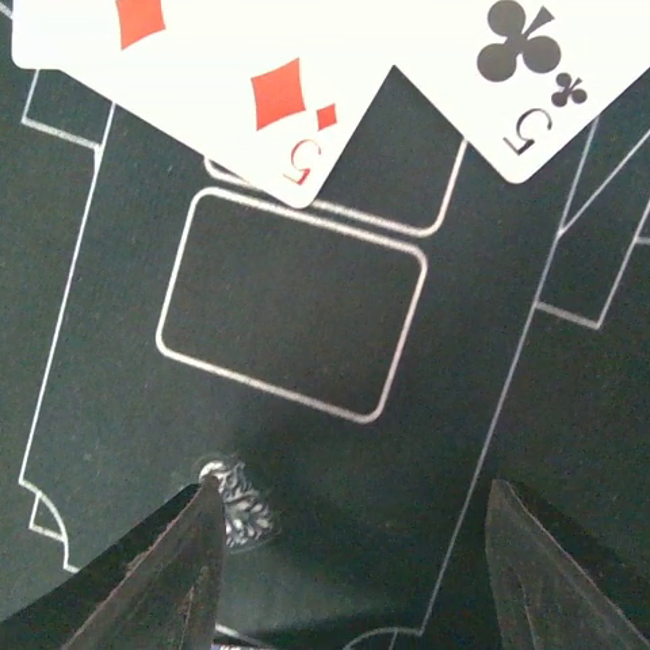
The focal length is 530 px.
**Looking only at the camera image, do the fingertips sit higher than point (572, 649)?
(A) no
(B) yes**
B

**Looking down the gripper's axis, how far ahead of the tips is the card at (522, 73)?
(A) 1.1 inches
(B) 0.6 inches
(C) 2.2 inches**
A

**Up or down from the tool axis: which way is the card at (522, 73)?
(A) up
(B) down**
A

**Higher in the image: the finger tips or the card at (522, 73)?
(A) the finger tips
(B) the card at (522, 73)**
B

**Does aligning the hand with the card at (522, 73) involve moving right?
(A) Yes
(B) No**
A

